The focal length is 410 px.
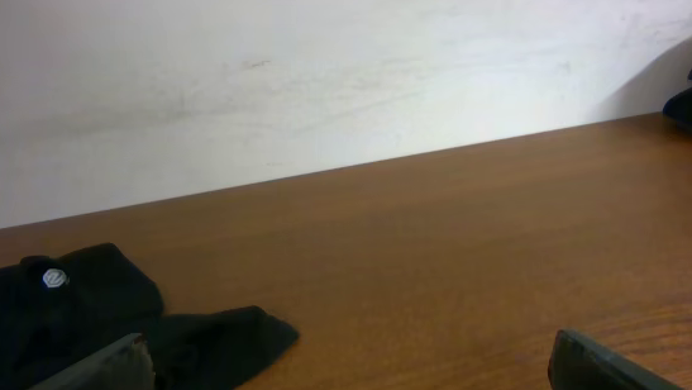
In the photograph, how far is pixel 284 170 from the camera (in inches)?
24.67

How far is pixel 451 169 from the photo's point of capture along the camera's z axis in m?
0.576

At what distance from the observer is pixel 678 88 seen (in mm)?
646

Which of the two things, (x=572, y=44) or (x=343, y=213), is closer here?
(x=343, y=213)

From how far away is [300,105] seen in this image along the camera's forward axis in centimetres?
58.6

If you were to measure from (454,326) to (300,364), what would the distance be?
0.125 metres

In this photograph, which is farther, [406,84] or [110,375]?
[406,84]

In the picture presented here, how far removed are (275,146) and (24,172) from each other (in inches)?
13.80

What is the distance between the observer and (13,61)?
0.522m

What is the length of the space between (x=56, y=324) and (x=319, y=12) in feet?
1.462

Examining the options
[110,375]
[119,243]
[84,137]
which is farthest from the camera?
[84,137]

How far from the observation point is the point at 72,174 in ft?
1.935

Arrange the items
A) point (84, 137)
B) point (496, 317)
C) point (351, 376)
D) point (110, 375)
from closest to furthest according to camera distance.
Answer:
point (110, 375) → point (351, 376) → point (496, 317) → point (84, 137)

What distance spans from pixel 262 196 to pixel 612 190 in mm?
442

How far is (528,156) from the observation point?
1.898 ft

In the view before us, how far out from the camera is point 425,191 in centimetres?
52.9

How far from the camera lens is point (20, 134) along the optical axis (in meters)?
0.560

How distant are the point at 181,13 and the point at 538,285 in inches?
20.09

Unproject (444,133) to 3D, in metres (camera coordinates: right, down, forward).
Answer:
(0.152, -0.094, 0.632)

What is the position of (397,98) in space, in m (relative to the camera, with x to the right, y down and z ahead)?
(0.075, -0.140, 0.599)

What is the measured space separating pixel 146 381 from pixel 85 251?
1.555 feet

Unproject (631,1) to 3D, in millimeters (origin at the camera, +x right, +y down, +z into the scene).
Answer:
(408, -275, 580)

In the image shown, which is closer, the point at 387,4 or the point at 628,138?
the point at 387,4
